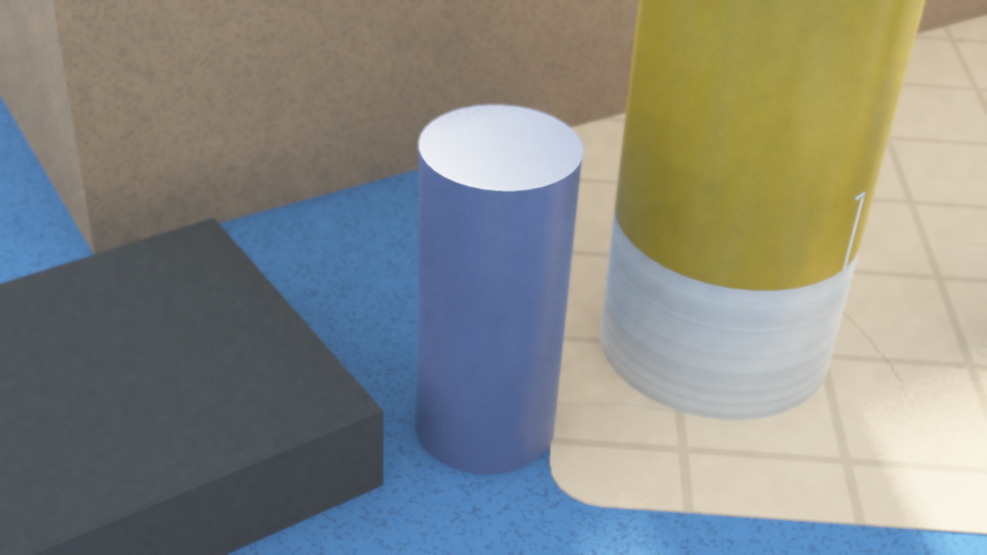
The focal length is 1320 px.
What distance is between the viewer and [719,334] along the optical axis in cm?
30.8

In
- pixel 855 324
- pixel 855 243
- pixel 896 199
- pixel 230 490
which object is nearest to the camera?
pixel 230 490

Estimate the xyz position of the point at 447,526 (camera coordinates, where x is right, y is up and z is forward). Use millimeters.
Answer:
(-10, -55, 292)

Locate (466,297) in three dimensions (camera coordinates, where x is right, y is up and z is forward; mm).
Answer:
(-6, -4, 275)

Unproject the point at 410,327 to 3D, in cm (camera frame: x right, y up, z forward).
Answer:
(-2.2, -1.3, 34.7)

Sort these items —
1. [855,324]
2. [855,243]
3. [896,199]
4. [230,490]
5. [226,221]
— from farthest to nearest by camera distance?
[896,199] > [226,221] > [855,324] > [855,243] > [230,490]

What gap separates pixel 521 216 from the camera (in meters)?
0.26

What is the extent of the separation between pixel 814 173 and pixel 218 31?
161 mm

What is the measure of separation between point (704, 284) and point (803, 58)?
60mm

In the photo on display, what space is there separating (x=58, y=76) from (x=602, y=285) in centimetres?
15.4

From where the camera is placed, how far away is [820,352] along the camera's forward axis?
322mm

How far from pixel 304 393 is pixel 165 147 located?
0.10 m

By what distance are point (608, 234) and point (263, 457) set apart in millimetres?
147

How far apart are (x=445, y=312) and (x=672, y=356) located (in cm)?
6.5

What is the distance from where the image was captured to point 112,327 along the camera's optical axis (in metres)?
0.30

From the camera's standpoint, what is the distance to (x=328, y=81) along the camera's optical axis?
373 mm

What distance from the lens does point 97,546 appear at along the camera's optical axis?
0.26 metres

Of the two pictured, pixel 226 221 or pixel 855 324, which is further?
pixel 226 221

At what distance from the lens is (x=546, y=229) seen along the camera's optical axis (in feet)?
0.88

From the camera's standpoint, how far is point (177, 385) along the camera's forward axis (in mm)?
288

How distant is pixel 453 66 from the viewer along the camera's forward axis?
1.292 feet

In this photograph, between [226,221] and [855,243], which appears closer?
[855,243]

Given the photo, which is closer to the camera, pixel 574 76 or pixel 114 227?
pixel 114 227
